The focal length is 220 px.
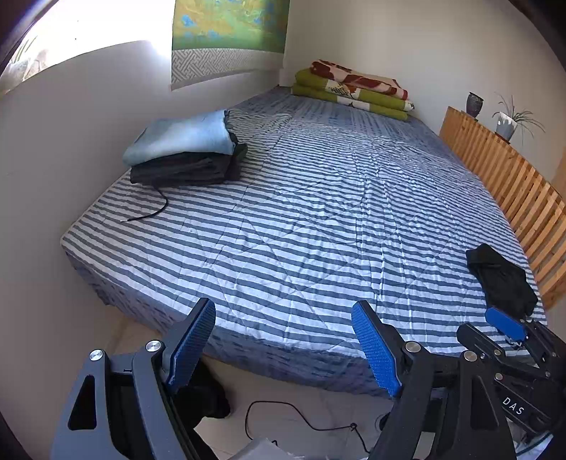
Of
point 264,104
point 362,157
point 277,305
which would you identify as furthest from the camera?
point 264,104

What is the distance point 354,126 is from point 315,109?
0.35 meters

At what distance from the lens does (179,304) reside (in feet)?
1.11

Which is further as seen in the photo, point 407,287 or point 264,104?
point 264,104

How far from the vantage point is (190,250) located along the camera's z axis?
42.3 cm

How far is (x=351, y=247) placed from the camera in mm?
449

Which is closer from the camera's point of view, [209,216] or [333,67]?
[209,216]

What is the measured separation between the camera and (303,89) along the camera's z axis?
5.077ft

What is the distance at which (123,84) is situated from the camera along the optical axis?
45.2 centimetres

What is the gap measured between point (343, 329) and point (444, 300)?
0.24 m

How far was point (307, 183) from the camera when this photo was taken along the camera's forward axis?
615mm

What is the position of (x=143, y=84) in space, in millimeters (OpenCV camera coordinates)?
(-487, -520, 528)

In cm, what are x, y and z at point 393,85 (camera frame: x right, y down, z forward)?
(95.7, -127.1, 143.7)

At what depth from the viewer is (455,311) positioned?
0.33 metres

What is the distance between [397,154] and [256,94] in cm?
122.7

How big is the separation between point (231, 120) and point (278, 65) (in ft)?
3.75

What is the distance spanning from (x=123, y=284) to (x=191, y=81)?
2.726 feet

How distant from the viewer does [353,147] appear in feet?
2.75

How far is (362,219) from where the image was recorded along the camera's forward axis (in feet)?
1.69

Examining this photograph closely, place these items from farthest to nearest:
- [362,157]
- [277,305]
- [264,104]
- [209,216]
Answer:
[264,104] > [362,157] > [209,216] > [277,305]

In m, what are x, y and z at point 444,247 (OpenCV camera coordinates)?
(0.421, 0.041, 0.462)

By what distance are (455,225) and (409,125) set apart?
1.20m

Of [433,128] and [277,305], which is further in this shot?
[433,128]
